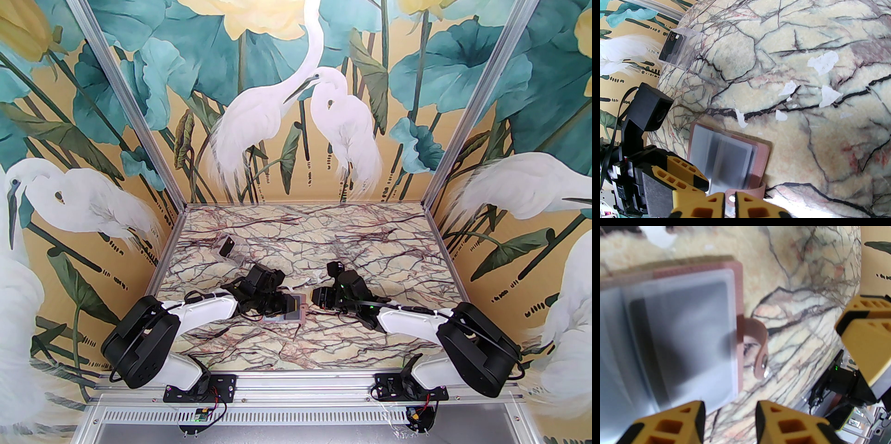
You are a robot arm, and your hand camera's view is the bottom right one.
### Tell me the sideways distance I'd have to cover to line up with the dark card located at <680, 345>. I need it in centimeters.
Left: 2.1 cm.

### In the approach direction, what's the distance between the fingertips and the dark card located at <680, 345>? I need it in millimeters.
17 mm.

